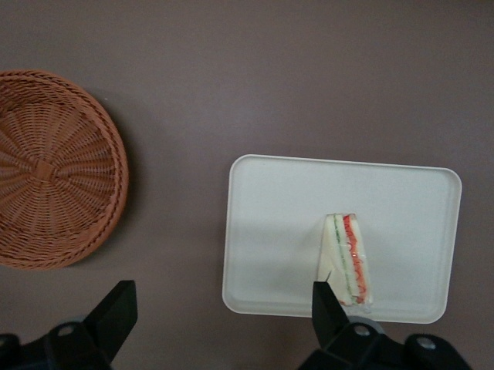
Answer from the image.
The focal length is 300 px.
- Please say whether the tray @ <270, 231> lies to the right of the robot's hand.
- Yes.
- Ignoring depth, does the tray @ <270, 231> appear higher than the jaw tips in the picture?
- Yes.
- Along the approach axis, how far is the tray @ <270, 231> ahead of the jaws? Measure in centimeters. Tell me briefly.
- That'd be 32.6 cm.
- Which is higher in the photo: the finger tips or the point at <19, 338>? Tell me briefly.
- The finger tips are higher in the photo.
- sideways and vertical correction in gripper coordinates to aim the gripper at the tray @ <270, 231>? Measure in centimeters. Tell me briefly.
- You'd move 5.0 cm to the right and 7.3 cm down.
